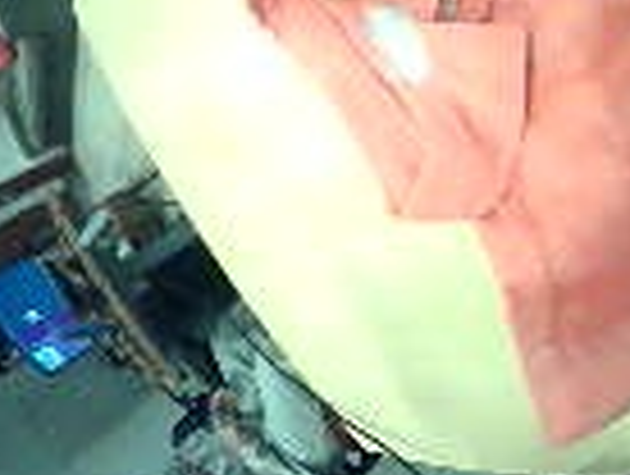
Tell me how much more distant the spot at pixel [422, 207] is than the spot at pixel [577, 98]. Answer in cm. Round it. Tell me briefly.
7 cm.
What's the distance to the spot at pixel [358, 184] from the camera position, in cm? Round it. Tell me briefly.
Somewhere near 22 cm.
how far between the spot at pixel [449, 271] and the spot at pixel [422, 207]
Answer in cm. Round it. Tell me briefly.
~6 cm
